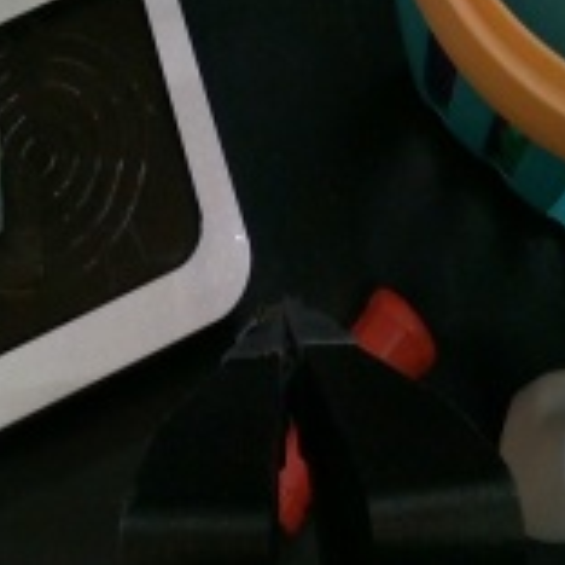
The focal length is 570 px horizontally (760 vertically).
Question: Find the depth of the spot at column 114, row 193. I need it in mm.
Answer: 242

Question: What distance separates the spot at column 128, row 103 from the camera (mm)?
Answer: 253

Question: Range to the spot at column 106, row 103 (mm)?
Answer: 254

Question: Tell me how far into the scene the scale at pixel column 19, row 193 sits, measured from the camera. I need it in mm.
Answer: 244

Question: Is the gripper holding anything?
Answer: Unclear; a red object is visible between and behind its jaws

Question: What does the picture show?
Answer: A black gripper over a dark surface with red objects beneath it, near a pale-rimmed dark panel with rounded corners, a teal basket with an orange rim, and a pale object at the right edge.

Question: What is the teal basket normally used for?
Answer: Holding or carrying items

